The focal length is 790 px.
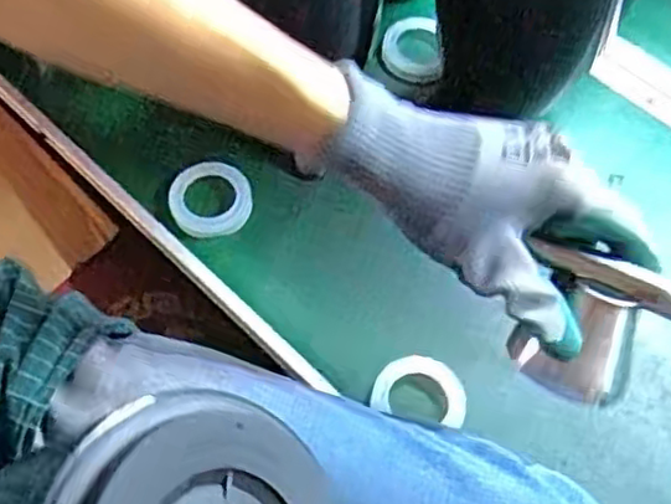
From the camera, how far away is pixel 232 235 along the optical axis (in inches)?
22.70

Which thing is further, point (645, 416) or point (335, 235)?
point (335, 235)

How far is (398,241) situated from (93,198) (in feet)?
0.798

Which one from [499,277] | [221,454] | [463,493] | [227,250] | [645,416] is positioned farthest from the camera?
[227,250]

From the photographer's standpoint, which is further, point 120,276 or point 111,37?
point 120,276

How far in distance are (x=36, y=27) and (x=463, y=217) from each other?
0.719ft

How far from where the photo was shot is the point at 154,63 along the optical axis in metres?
0.369

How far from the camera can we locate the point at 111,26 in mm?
357

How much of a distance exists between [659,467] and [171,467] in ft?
1.142

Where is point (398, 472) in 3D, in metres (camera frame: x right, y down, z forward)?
(0.028, 0.097, 0.352)

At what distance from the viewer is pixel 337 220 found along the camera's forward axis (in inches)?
22.77

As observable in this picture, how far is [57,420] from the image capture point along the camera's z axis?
0.404 meters

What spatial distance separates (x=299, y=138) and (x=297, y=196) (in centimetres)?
21.5

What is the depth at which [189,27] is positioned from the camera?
0.352 meters

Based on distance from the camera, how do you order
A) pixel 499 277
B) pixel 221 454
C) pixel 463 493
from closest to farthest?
1. pixel 221 454
2. pixel 463 493
3. pixel 499 277

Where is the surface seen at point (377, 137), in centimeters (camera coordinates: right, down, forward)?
(1.9, -5.3, 36.8)

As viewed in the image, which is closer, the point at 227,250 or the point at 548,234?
the point at 548,234

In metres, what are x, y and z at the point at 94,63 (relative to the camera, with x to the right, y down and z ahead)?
(-0.116, -0.091, 0.379)

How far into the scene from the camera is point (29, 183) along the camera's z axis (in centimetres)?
63.6

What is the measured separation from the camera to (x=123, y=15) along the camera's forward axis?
0.351m

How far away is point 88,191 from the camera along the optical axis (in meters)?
0.616

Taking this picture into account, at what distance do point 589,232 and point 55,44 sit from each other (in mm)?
271

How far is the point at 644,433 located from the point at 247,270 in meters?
0.282
